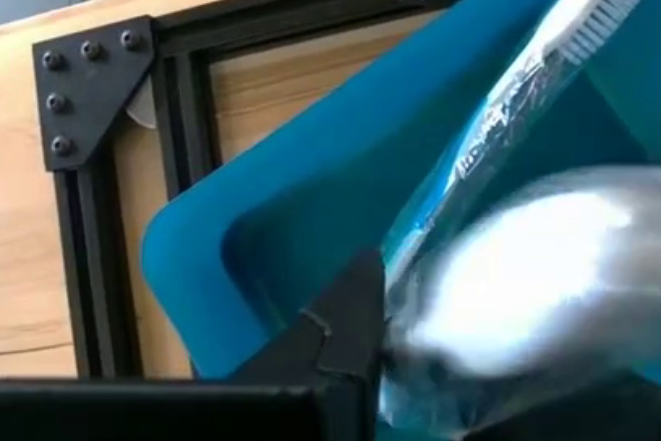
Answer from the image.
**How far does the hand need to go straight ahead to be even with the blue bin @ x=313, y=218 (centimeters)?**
10.9 centimeters

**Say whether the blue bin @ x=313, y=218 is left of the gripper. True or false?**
true

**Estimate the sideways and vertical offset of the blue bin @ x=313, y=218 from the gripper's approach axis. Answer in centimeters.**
2.6 centimeters to the left; 3.2 centimeters down

